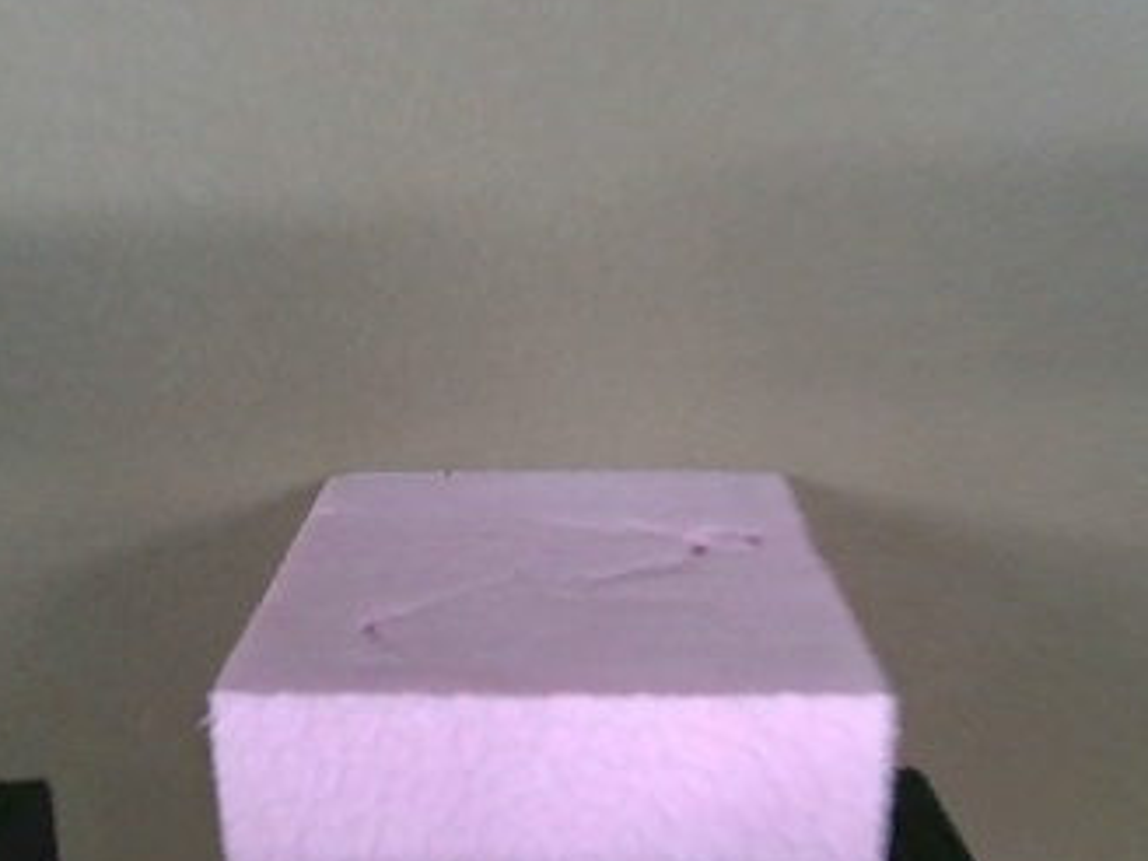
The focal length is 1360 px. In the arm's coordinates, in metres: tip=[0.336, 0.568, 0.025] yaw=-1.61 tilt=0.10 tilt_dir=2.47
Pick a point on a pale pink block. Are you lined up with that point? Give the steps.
Pale pink block: pixel (544, 768)
Going straight down, the gripper lands at: (461, 792)
Offset right in the picture: about 0.013 m
Offset up in the picture: about 0.026 m
Picture right, in the arm's axes = (cos(yaw), sin(yaw)) = (cos(-1.61), sin(-1.61)) = (-0.039, -0.999)
Picture up, in the arm's axes = (-sin(yaw), cos(yaw)) = (0.999, -0.039)
Move = offset right * picture right + offset up * picture up = 0.013 * (-0.039, -0.999) + 0.026 * (0.999, -0.039) = (0.025, -0.014) m
Goal = tip + move = (0.336, 0.568) + (0.025, -0.014) = (0.361, 0.554) m
Length of the move = sqrt(0.025^2 + (-0.014)^2) = 0.029 m
Lined up (within 0.02 m)? 0.029 >= 0.02, so no
